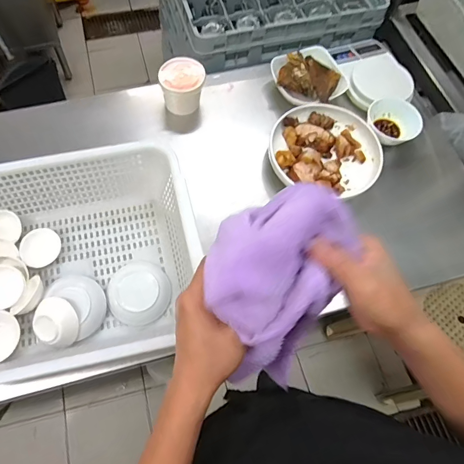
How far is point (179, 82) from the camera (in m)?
0.728
